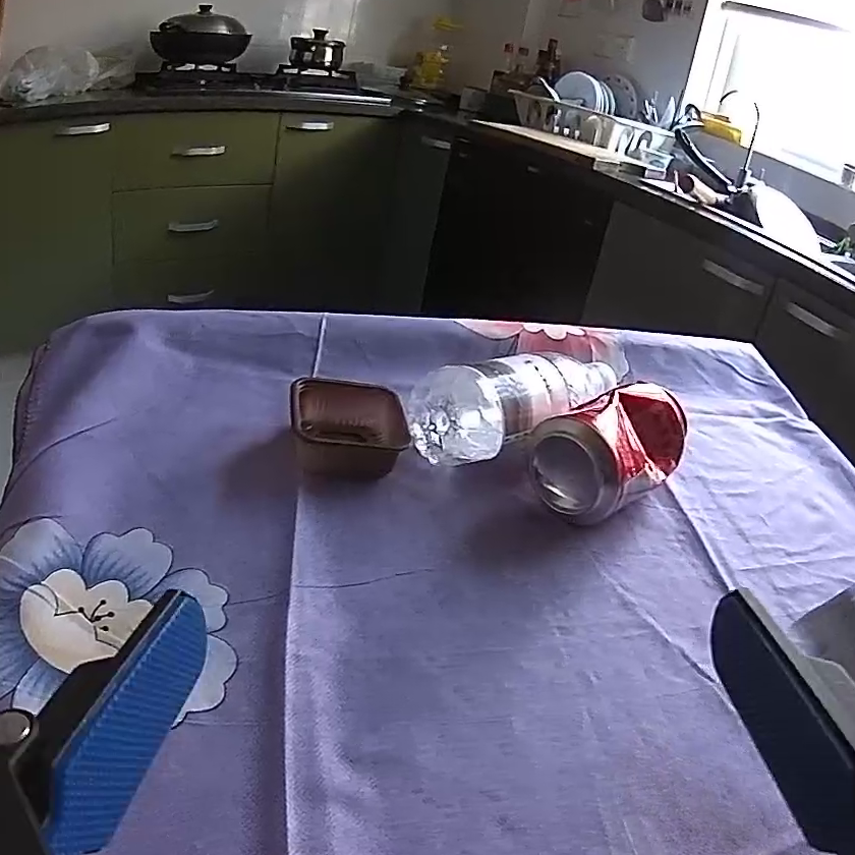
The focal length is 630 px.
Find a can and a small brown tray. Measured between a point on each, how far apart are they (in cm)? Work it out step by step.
Can: at (594, 459), depth ≈ 33.7 cm
Small brown tray: at (346, 426), depth ≈ 37.8 cm
Offset across the image ≈ 14.4 cm
Depth offset = 37.8 - 33.7 = 4.1 cm
Distance = sqrt(offset across the image^2 + depth offset^2) = sqrt(14.4^2 + 4.1^2) = 15.0 cm
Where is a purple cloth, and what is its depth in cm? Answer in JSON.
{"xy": [470, 821], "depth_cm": 20.5}
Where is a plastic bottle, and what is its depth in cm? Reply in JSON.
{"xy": [464, 413], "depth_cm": 36.9}
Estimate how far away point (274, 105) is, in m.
1.540
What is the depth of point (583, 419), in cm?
34.7
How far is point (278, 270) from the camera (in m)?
1.837
